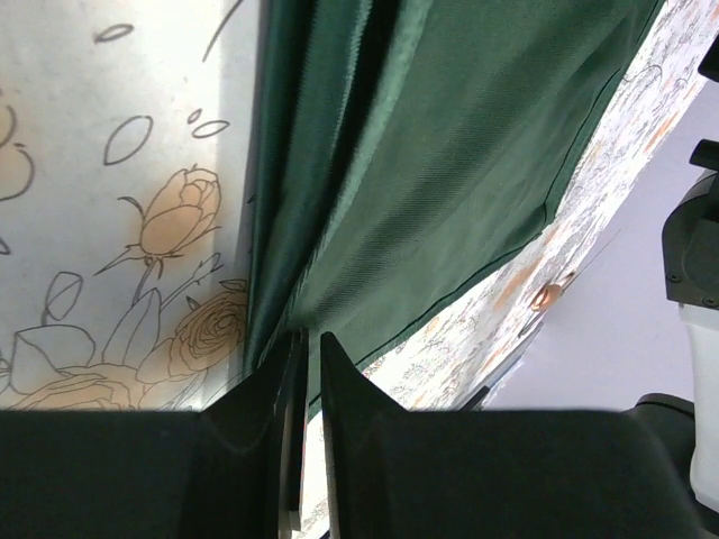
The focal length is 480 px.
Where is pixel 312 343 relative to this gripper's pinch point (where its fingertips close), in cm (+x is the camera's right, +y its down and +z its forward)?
(0.0, 0.4, 0.8)

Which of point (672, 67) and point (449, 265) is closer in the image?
point (449, 265)

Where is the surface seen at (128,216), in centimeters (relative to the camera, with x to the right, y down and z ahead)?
(-3.9, -0.9, 7.8)

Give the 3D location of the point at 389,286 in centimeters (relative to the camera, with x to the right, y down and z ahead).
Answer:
(1.1, 0.7, 18.3)

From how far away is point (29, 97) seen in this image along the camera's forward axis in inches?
2.24

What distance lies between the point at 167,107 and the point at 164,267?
0.107 ft

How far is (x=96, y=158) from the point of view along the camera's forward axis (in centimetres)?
6.8

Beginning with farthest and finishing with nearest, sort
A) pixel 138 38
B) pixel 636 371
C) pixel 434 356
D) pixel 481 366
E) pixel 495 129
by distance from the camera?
pixel 636 371 > pixel 481 366 > pixel 434 356 > pixel 495 129 > pixel 138 38

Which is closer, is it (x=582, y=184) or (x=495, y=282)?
(x=495, y=282)

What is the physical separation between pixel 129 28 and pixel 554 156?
9.11 inches

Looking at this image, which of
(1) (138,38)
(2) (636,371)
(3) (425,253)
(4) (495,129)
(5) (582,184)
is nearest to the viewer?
(1) (138,38)

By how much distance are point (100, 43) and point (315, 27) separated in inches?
1.50

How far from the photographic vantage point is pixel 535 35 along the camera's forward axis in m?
0.152

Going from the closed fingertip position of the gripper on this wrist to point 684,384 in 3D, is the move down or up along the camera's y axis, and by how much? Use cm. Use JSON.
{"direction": "down", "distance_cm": 15.5}

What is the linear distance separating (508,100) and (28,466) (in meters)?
0.166

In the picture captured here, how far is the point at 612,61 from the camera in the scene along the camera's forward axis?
0.226 meters

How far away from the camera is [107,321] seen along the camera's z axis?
8.8cm

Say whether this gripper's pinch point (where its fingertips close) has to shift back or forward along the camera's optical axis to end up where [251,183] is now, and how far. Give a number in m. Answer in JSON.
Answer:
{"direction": "back", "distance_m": 0.051}

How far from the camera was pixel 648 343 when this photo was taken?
0.783m

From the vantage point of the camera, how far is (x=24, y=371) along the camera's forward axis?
0.079 meters

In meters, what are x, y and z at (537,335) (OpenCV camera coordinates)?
(0.318, 0.119, 0.899)

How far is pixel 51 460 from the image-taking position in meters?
0.030

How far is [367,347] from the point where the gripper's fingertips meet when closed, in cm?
5.9

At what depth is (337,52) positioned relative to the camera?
0.091 metres

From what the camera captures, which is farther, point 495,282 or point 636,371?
point 636,371

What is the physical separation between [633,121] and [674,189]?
1.215 feet

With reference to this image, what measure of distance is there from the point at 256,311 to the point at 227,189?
39 millimetres
